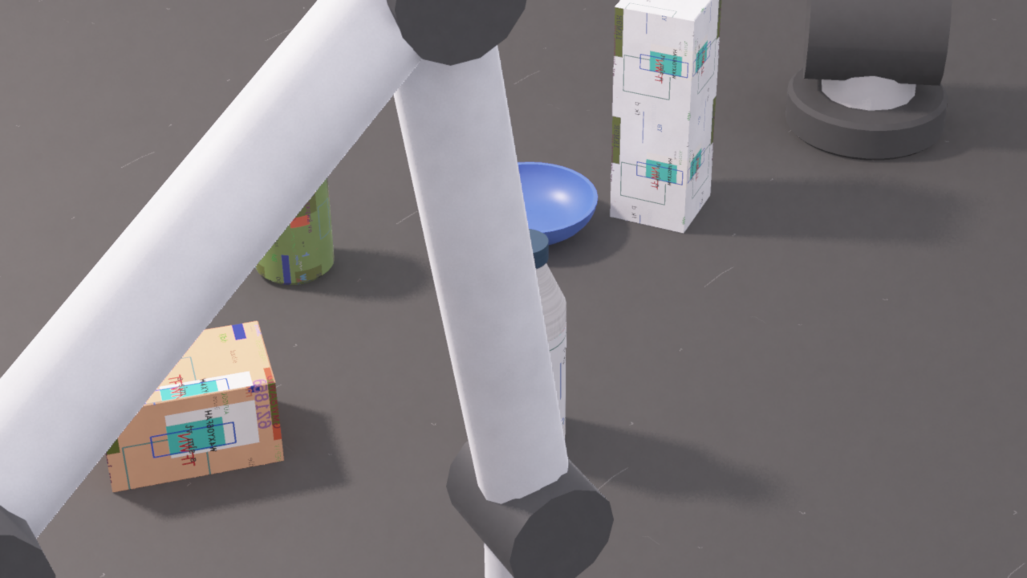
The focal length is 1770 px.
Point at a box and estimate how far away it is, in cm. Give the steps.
Position in the image: (663, 109)
Edges: (612, 114), (714, 117)
Size in pixels = √((714 - 612)² + (117 - 114)²) = 102 px
True size ≈ 8.5 cm
Distance = focal length × true size / size in pixels = 1770 × 8.5 / 102 = 147.5 cm
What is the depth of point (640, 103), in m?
1.379
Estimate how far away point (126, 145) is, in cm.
155.6
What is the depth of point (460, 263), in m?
0.762
